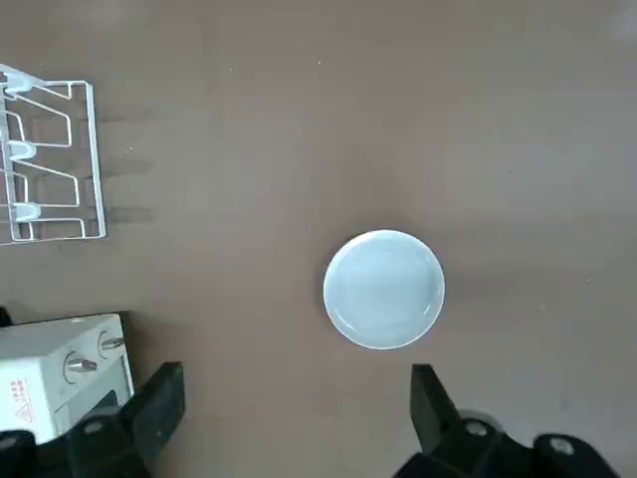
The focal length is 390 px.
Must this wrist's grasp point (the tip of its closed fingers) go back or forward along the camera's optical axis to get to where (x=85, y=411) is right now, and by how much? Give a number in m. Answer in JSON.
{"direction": "forward", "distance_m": 0.312}

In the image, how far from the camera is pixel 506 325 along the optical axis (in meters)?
0.619

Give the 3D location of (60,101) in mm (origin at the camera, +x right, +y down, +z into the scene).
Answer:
(-388, -215, 572)

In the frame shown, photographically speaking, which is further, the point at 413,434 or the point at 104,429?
the point at 413,434

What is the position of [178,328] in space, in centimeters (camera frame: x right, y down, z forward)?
(-22.4, 13.2, 60.9)

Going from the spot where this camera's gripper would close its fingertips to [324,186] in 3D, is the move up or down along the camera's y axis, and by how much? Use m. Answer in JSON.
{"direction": "up", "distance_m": 0.139}

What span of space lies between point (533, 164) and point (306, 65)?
38.2cm

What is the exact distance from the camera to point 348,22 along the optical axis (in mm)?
569

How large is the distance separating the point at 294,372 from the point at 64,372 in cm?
31.6

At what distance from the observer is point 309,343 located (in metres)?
0.616

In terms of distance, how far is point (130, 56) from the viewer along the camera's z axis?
0.568 meters

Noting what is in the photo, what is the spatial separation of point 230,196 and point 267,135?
108mm

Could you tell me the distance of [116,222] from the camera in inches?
23.29

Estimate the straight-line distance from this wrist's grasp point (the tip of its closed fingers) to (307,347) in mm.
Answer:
474

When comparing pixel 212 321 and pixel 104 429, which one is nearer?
pixel 104 429

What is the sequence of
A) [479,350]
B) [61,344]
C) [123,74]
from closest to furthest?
[61,344] → [123,74] → [479,350]

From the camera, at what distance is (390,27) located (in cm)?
57.1

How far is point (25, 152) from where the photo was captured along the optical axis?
0.431 metres

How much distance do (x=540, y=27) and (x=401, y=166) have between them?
294mm

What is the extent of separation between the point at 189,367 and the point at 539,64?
0.719 meters

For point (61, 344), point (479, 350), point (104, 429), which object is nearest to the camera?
point (104, 429)

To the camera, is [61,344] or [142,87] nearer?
[61,344]

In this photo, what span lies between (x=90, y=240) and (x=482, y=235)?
610mm

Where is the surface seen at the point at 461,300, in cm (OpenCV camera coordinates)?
(22.5, 8.9, 61.4)

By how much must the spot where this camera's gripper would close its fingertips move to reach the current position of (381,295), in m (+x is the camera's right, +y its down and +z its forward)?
(0.104, 0.029, 0.449)

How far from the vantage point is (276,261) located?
0.602 meters

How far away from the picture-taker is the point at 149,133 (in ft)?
1.902
